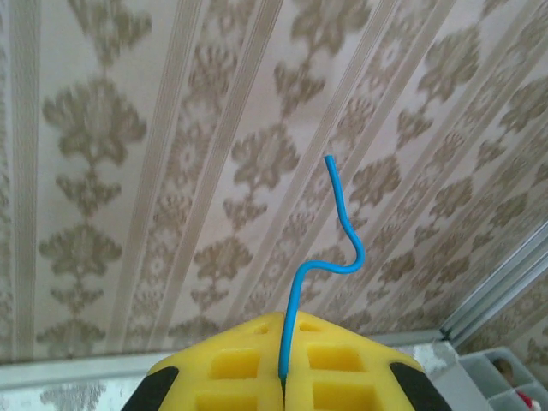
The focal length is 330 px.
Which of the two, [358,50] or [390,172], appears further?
[390,172]

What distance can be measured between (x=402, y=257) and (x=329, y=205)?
19.1 cm

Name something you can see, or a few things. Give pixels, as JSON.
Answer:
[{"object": "thin blue wire", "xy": [290, 312]}]

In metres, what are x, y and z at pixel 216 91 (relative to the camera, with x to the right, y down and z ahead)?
(-0.048, -0.090, 0.260)

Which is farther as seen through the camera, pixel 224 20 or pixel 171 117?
pixel 171 117

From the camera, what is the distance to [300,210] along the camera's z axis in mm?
370

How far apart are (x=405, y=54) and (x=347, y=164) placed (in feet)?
0.376

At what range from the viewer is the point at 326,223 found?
396 mm

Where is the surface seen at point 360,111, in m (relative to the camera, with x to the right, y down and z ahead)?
(0.079, -0.089, 0.314)

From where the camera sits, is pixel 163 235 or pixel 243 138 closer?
pixel 243 138

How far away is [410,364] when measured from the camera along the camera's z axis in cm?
6.3

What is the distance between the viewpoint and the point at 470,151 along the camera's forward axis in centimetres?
39.9

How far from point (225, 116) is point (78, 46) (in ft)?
0.360

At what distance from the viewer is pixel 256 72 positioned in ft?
0.855

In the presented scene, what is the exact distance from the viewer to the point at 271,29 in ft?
0.803

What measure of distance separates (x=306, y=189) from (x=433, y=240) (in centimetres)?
25.7

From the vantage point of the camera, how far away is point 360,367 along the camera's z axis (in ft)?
0.212

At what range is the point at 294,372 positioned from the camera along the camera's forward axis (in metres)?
0.062
